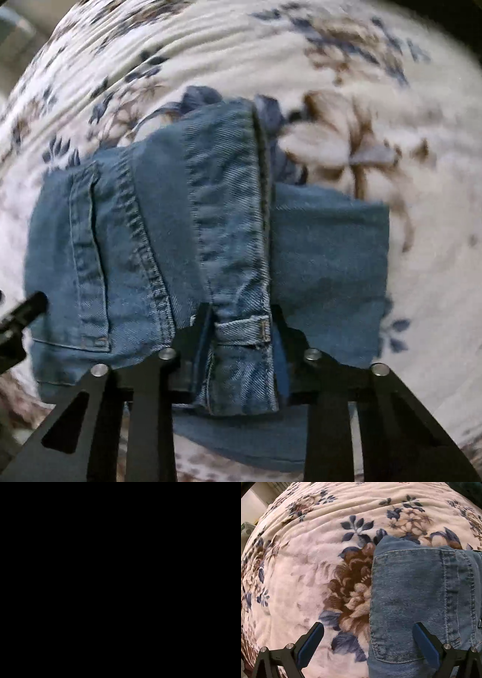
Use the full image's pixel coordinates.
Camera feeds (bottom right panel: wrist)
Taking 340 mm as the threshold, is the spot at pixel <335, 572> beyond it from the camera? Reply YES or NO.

NO.

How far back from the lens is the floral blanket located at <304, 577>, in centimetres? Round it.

Approx. 19 cm.

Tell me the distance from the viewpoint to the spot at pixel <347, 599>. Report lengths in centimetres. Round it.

Approx. 17 cm.

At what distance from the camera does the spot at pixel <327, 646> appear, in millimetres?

Approx. 148 mm.

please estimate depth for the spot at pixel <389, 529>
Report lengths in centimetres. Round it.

Approx. 19 cm.

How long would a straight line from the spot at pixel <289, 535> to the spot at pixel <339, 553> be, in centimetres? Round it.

Approx. 18 cm.

